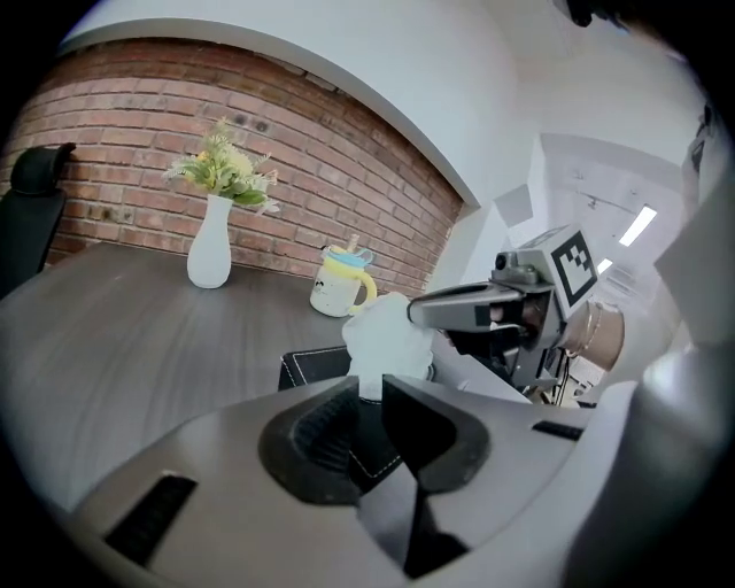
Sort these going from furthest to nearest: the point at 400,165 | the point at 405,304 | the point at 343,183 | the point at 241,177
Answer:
the point at 400,165
the point at 343,183
the point at 241,177
the point at 405,304

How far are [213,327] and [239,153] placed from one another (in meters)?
0.345

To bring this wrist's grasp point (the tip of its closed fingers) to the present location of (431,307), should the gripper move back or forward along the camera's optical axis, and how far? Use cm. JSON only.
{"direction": "forward", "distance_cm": 3.8}

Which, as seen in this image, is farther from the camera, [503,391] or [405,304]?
[503,391]

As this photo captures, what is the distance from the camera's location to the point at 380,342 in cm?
16.0

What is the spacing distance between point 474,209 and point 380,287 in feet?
2.408

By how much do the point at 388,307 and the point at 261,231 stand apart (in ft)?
1.750

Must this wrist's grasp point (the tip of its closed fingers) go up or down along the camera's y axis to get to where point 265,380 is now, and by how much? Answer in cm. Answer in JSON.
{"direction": "down", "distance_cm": 6.2}

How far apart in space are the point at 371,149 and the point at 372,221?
0.283 metres

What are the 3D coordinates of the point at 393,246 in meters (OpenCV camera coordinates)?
(0.117, -0.233, 0.806)

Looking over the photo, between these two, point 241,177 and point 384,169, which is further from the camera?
point 384,169

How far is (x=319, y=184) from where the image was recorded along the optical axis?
1.705 feet

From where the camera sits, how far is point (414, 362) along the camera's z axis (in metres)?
0.167

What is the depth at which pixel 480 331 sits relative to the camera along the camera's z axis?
0.131 meters

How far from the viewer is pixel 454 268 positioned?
953 millimetres

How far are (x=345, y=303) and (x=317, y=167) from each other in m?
0.466

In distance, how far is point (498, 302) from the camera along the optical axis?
126mm

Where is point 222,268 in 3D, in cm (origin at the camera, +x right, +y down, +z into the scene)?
(-33.8, -6.2, 32.7)

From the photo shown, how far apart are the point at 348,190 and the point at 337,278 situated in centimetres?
38.7

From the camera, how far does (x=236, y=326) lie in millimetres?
259

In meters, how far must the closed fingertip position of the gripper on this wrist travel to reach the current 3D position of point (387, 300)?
0.078

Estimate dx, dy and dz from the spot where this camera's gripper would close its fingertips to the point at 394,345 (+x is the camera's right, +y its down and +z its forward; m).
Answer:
(0.017, -0.005, 0.052)

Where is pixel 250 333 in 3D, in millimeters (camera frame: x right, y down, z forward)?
(-205, 68, 263)

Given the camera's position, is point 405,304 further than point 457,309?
Yes

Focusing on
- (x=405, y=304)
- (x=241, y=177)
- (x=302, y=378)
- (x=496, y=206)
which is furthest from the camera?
(x=496, y=206)

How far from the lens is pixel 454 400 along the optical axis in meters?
0.068

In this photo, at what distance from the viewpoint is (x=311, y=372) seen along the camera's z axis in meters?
0.133
